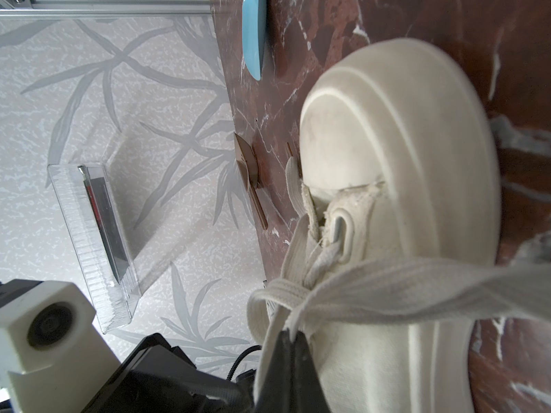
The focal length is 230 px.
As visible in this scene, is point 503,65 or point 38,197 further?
point 38,197

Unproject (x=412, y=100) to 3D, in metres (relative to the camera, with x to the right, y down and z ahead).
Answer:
(0.046, -0.033, 0.076)

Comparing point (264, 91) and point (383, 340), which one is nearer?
point (383, 340)

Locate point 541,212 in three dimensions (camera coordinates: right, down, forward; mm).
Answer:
(89, 2, 73)

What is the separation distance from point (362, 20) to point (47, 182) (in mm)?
728

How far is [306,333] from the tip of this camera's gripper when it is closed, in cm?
1.2

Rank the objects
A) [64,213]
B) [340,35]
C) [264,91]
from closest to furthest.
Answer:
[340,35]
[264,91]
[64,213]

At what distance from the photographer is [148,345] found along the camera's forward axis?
190 millimetres

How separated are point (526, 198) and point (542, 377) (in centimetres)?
6.6

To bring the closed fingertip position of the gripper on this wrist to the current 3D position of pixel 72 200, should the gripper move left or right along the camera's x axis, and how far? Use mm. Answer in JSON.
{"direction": "left", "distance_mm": 405}

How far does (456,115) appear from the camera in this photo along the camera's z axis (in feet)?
0.248

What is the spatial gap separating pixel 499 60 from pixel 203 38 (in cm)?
69.6

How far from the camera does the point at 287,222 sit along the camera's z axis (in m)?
0.354

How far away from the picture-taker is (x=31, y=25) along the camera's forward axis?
522mm

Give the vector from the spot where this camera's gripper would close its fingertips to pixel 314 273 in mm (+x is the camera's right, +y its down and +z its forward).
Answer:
(15, -21, 17)

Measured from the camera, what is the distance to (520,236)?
0.262 ft

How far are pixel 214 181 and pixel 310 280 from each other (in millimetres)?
602

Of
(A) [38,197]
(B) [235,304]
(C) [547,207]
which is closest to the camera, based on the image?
(C) [547,207]

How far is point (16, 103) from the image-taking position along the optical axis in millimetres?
536

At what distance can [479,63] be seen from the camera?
0.081m

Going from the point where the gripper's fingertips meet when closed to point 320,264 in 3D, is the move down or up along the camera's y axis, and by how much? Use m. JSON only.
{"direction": "up", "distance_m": 0.026}

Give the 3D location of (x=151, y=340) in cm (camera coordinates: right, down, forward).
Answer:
(-9.8, 10.1, 19.1)

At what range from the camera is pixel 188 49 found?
0.609 meters

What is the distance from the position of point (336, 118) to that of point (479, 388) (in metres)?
0.140

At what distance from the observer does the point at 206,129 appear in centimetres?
64.8

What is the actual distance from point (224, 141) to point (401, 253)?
25.22 inches

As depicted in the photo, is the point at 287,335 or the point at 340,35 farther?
the point at 340,35
